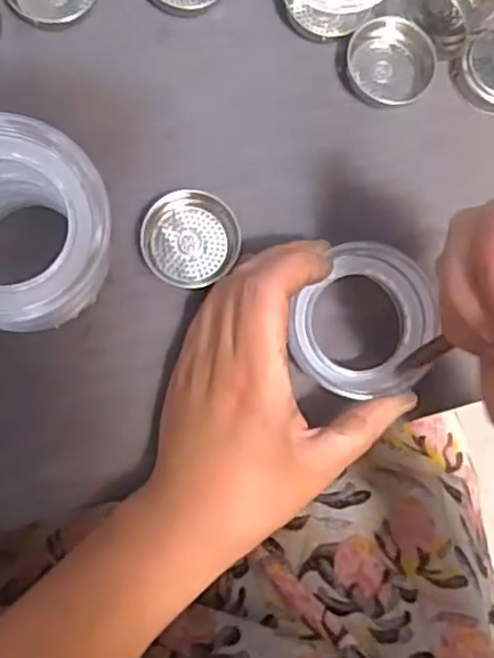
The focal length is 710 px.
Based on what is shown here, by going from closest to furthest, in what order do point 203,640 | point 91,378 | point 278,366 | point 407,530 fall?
point 278,366
point 91,378
point 203,640
point 407,530

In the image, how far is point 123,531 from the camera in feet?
0.965

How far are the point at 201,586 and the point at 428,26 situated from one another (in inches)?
11.29

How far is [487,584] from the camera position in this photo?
1.509 feet

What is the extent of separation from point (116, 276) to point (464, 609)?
286 mm

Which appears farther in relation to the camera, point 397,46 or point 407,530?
point 407,530

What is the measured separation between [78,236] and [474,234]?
13.8cm

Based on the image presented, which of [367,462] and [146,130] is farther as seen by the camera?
[367,462]

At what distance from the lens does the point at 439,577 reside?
0.440 m

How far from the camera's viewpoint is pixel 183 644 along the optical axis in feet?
1.317

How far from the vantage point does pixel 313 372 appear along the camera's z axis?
31.3 centimetres

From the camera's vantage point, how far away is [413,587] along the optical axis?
0.438 m

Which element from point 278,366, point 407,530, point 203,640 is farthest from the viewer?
point 407,530

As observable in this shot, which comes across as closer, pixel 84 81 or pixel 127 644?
pixel 127 644

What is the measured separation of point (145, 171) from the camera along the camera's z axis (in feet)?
1.105

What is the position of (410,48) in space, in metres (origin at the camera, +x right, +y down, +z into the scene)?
(0.083, -0.142, 0.350)

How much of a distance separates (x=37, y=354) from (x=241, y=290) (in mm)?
101

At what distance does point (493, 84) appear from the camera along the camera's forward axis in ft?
1.152

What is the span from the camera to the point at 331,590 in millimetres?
435

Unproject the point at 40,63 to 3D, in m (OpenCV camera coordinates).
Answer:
(-0.100, -0.129, 0.339)

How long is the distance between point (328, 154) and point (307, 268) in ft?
0.292

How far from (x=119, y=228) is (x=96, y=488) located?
117 mm

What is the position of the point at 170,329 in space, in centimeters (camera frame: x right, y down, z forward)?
(-3.6, 0.0, 33.6)
